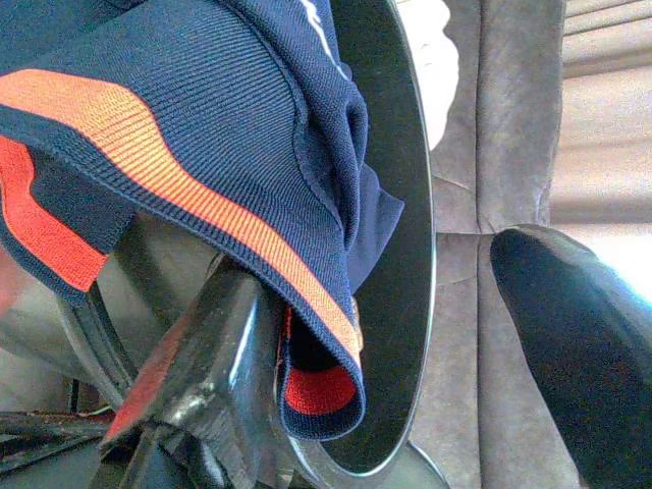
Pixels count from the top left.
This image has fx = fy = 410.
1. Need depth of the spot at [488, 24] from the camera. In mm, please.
940 millimetres
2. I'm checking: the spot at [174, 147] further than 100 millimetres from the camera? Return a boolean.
false
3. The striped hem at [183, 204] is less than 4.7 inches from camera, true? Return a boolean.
true
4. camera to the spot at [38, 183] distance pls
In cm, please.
10.3 centimetres
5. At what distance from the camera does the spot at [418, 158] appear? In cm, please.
35.7 centimetres
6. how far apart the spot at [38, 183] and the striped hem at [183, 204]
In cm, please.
5.7 centimetres
